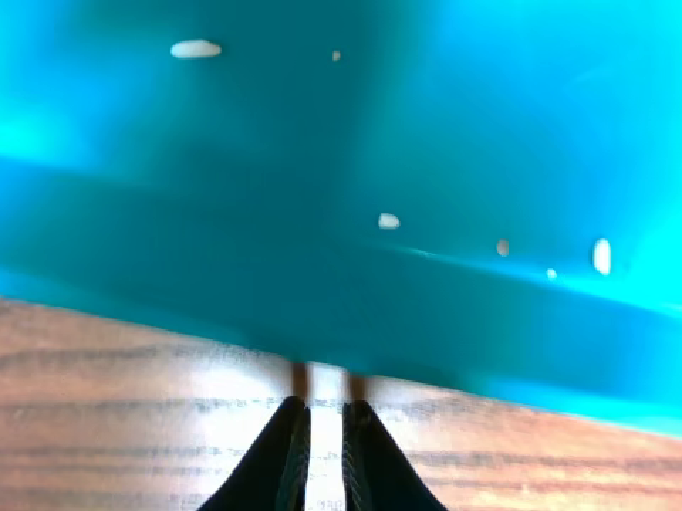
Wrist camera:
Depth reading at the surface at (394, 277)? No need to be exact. 8cm
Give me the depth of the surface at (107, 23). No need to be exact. 6cm
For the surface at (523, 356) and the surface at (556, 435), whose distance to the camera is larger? the surface at (556, 435)
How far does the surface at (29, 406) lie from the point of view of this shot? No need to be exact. 10cm
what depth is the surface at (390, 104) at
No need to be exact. 7cm
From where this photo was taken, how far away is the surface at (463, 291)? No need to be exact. 8cm
